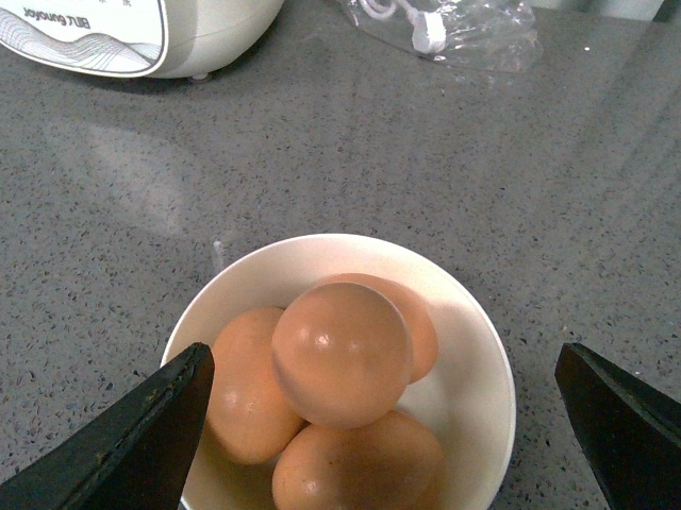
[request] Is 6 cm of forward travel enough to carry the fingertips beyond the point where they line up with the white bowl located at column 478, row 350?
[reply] Yes.
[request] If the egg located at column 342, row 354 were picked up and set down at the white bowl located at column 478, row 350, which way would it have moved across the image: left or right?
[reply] Right.
